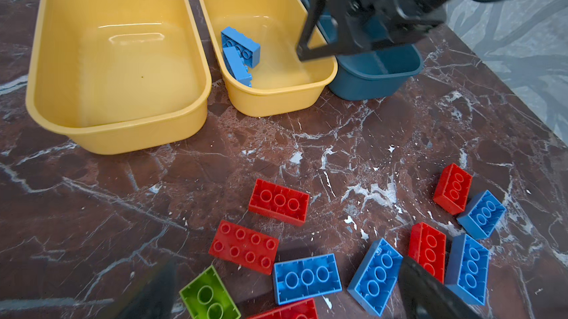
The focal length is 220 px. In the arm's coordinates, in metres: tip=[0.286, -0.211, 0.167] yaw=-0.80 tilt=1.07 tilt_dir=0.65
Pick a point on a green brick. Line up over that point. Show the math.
Green brick: at (207, 299)
Spot straight below the gripper: (251, 292)
Offset right in the picture ≈ -0.040 m
Offset up in the picture ≈ -0.006 m
Picture right, in the arm's axes = (cos(yaw), sin(yaw)) = (cos(-0.80), sin(-0.80)) = (0.697, -0.717)
Picture up, in the arm's axes = (-sin(yaw), cos(yaw)) = (0.717, 0.697)
Move = offset right × picture right + offset up × picture up = -0.040 × (0.697, -0.717) + (-0.006) × (0.717, 0.697) = (-0.032, 0.024) m
Goal = tip + move = (0.286, -0.211) + (-0.032, 0.024) = (0.254, -0.187) m
Length of the move = √((-0.032)² + 0.024²) = 0.040 m
Lined up before moving (within 0.02 m)? 0.040 ≥ 0.02, so no
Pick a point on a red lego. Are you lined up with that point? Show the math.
Red lego: at (242, 246)
Spot straight below the gripper: (251, 292)
Offset right in the picture ≈ -0.013 m
Offset up in the picture ≈ 0.035 m
Picture right, in the arm's axes = (cos(yaw), sin(yaw)) = (cos(-0.80), sin(-0.80)) = (0.697, -0.717)
Picture up, in the arm's axes = (-sin(yaw), cos(yaw)) = (0.717, 0.697)
Move = offset right × picture right + offset up × picture up = -0.013 × (0.697, -0.717) + 0.035 × (0.717, 0.697) = (0.016, 0.034) m
Goal = tip + move = (0.286, -0.211) + (0.016, 0.034) = (0.302, -0.177) m
Length of the move = √(0.016² + 0.034²) = 0.038 m
Lined up (within 0.02 m)? 0.038 ≥ 0.02, so no
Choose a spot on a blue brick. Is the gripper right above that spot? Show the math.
Blue brick: at (371, 288)
Spot straight below the gripper: (251, 292)
Offset right in the picture ≈ 0.123 m
Offset up in the picture ≈ 0.002 m
Picture right, in the arm's axes = (cos(yaw), sin(yaw)) = (cos(-0.80), sin(-0.80)) = (0.697, -0.717)
Picture up, in the arm's axes = (-sin(yaw), cos(yaw)) = (0.717, 0.697)
Move = offset right × picture right + offset up × picture up = 0.123 × (0.697, -0.717) + 0.002 × (0.717, 0.697) = (0.087, -0.087) m
Goal = tip + move = (0.286, -0.211) + (0.087, -0.087) = (0.373, -0.298) m
Length of the move = √(0.087² + (-0.087)²) = 0.123 m
Lined up (within 0.02 m)? 0.123 ≥ 0.02, so no
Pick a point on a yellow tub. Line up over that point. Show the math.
Yellow tub: at (118, 90)
Spot straight below the gripper: (251, 292)
Offset right in the picture ≈ -0.192 m
Offset up in the picture ≈ 0.213 m
Picture right, in the arm's axes = (cos(yaw), sin(yaw)) = (cos(-0.80), sin(-0.80)) = (0.697, -0.717)
Picture up, in the arm's axes = (-sin(yaw), cos(yaw)) = (0.717, 0.697)
Move = offset right × picture right + offset up × picture up = -0.192 × (0.697, -0.717) + 0.213 × (0.717, 0.697) = (0.019, 0.286) m
Goal = tip + move = (0.286, -0.211) + (0.019, 0.286) = (0.305, 0.075) m
Length of the move = √(0.019² + 0.286²) = 0.287 m
Lined up before moving (within 0.02 m)? 0.287 ≥ 0.02, so no
